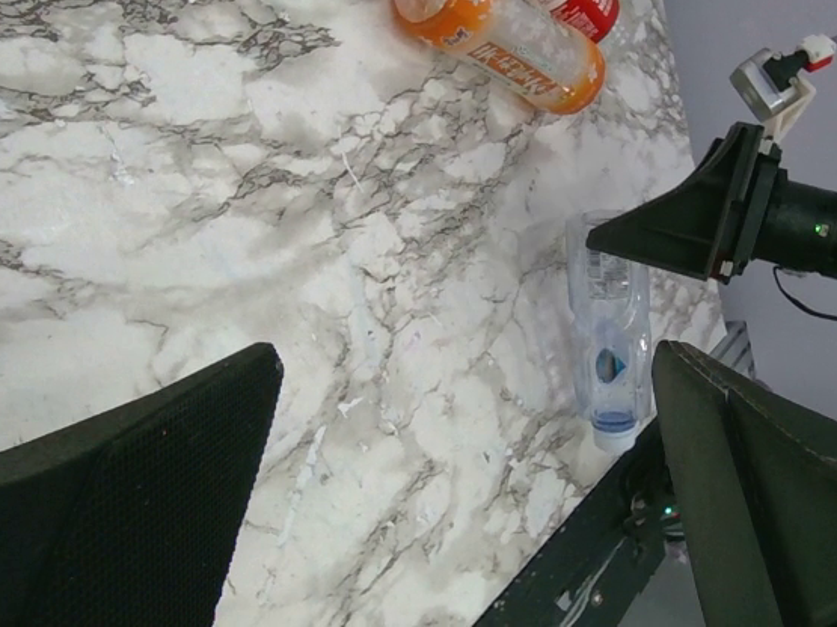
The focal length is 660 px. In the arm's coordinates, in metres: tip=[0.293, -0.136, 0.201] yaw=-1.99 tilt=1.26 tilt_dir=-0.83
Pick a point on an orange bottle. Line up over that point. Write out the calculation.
Orange bottle: pixel (460, 8)
Spot straight below the gripper: (106, 375)
Gap right in the image: about 0.154 m
Gap up in the image: about 0.221 m
Image right, in the arm's axes = (cos(yaw), sin(yaw)) = (cos(-1.99), sin(-1.99)) = (-0.407, -0.913)
Image up, in the arm's axes = (-sin(yaw), cos(yaw)) = (0.913, -0.407)
Move = gap right * image right + gap up * image up = 0.154 * (-0.407, -0.913) + 0.221 * (0.913, -0.407) = (0.139, -0.231) m
Target = tip + move = (0.293, -0.136) + (0.139, -0.231) = (0.432, -0.367) m
Distance to move = sqrt(0.139^2 + (-0.231)^2) = 0.270 m
Lined up already (within 0.02 m)? 0.270 >= 0.02, so no
